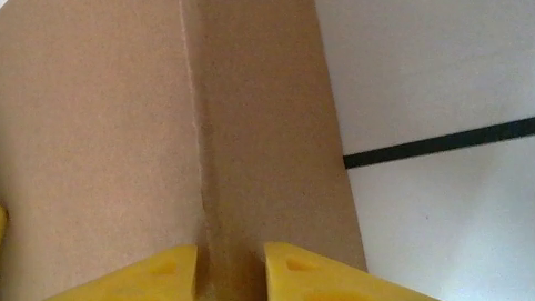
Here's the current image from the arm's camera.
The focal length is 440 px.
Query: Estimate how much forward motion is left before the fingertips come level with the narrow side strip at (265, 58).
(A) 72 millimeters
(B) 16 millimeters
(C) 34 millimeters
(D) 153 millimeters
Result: (C) 34 millimeters
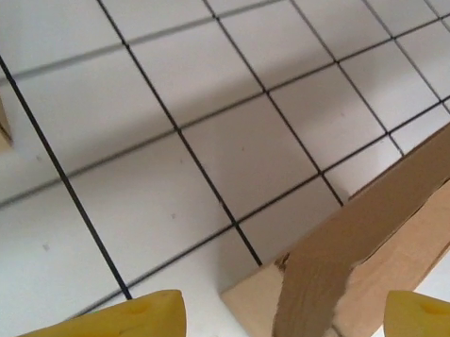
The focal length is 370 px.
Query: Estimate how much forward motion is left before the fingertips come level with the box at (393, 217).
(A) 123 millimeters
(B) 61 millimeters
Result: (B) 61 millimeters
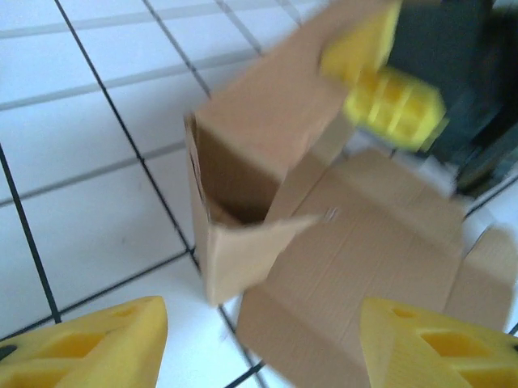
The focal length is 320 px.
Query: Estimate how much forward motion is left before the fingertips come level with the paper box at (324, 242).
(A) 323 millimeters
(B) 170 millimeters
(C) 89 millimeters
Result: (B) 170 millimeters
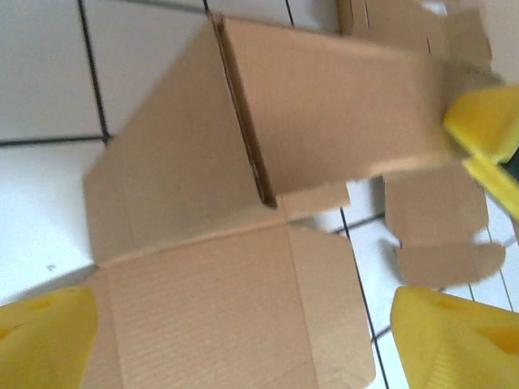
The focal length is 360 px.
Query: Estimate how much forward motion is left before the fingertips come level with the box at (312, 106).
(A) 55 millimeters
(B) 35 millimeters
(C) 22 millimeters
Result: (B) 35 millimeters
